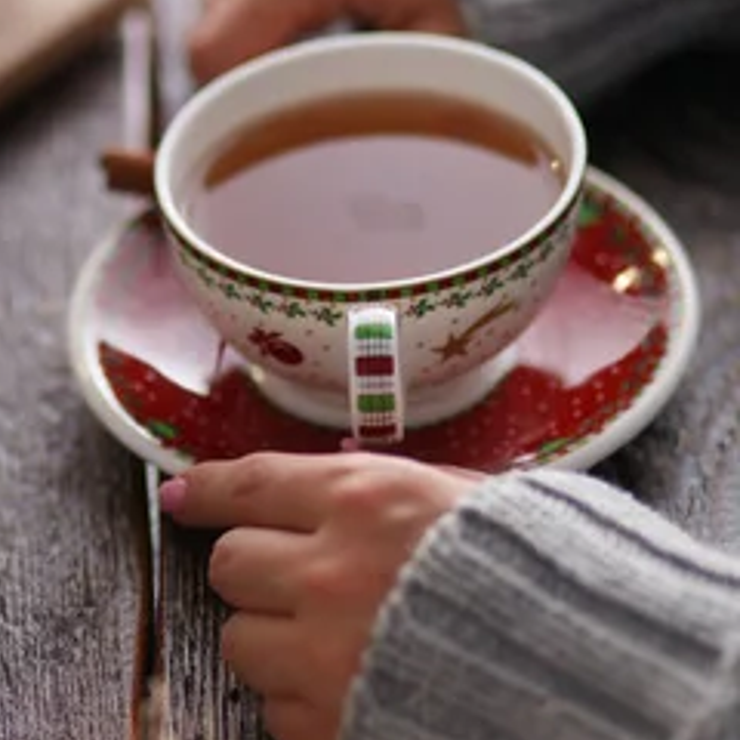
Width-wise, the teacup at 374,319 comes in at 9.8 cm.
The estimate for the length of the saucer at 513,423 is 15.6 cm.
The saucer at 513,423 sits 94.4 cm from the camera.
